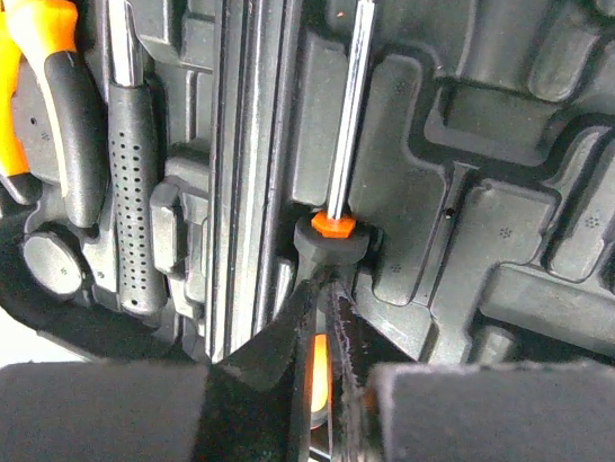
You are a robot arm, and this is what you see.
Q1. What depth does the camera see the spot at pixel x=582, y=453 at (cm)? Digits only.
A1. 2.9

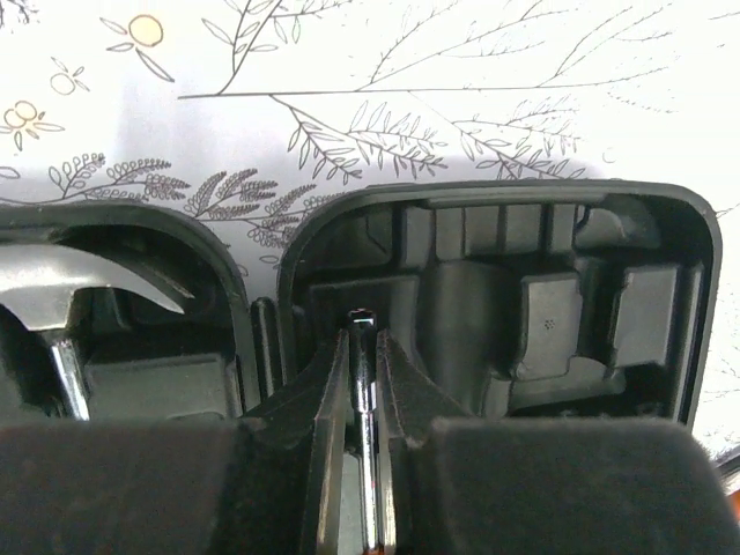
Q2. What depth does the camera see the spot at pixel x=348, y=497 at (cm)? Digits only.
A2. 16.1

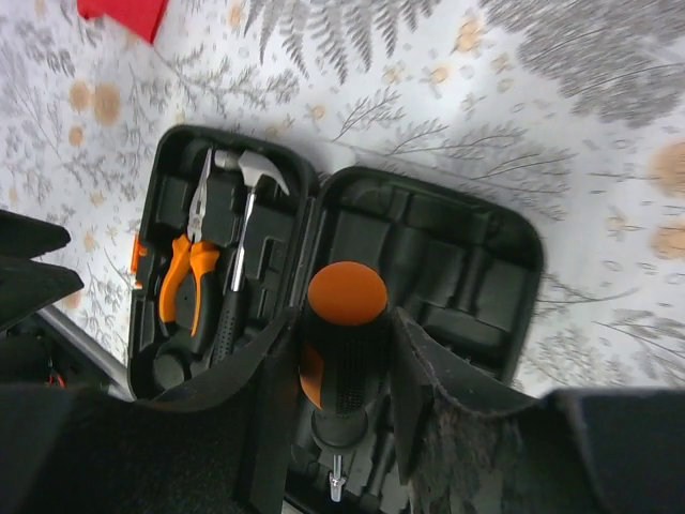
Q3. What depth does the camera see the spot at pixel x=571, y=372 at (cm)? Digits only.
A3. 25.2

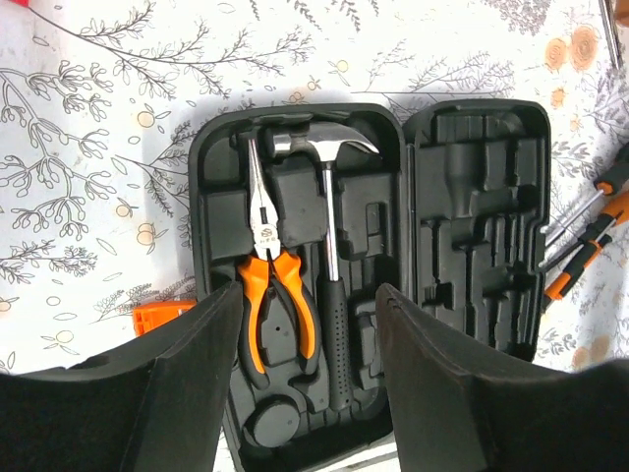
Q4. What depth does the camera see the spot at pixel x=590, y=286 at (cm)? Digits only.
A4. 44.3

